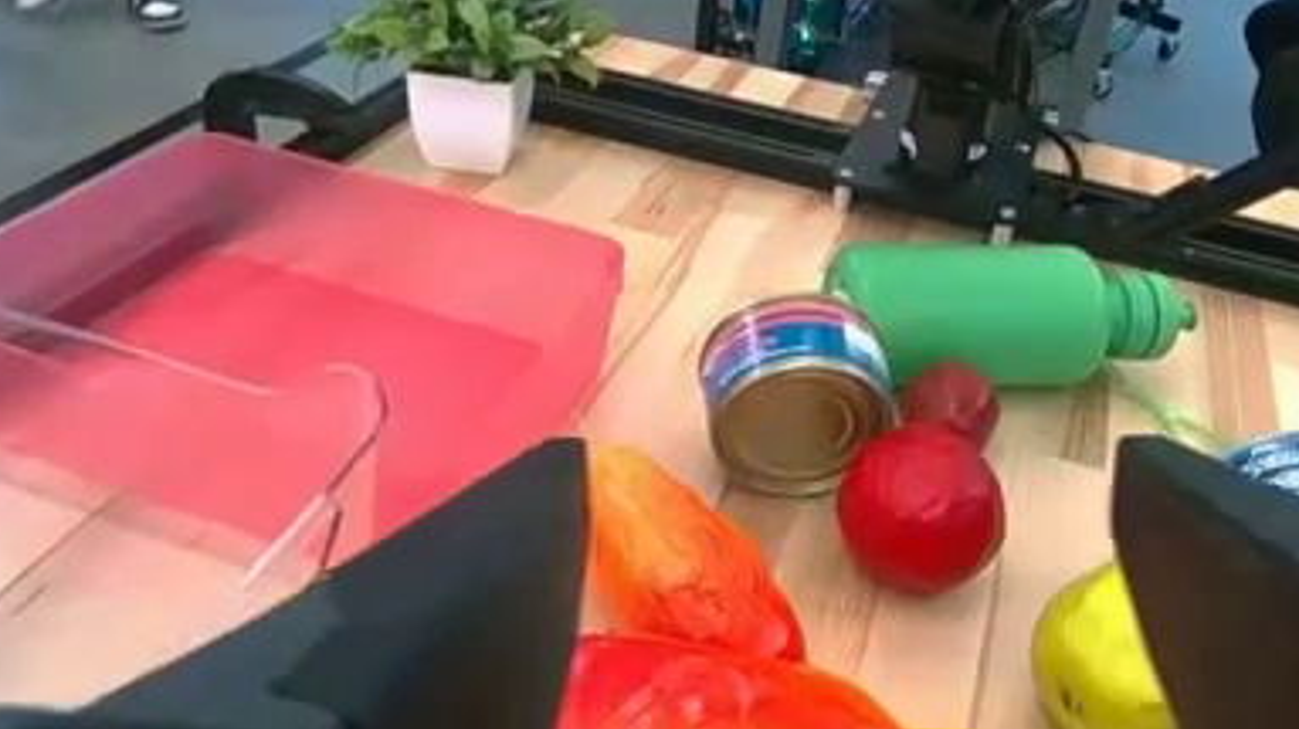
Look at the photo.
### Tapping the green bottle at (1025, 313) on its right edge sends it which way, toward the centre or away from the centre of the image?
toward the centre

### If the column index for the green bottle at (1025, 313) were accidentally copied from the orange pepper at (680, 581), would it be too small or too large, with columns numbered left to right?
too small

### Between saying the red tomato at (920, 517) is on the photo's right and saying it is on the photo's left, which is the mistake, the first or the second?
the second

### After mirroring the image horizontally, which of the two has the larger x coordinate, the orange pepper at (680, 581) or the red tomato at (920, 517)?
the orange pepper

